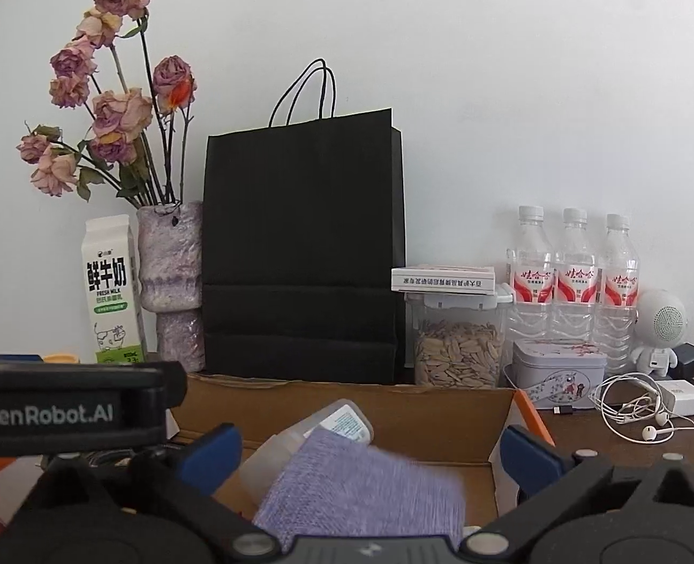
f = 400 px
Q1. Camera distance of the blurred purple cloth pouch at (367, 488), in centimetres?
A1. 18.4 centimetres.

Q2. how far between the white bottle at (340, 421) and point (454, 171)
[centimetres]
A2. 38.3 centimetres.

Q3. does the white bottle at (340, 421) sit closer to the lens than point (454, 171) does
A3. Yes.

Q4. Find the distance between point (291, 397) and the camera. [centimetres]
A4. 30.9 centimetres.

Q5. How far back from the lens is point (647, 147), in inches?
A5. 17.0 inches.

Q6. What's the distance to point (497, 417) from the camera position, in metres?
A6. 0.277 metres.

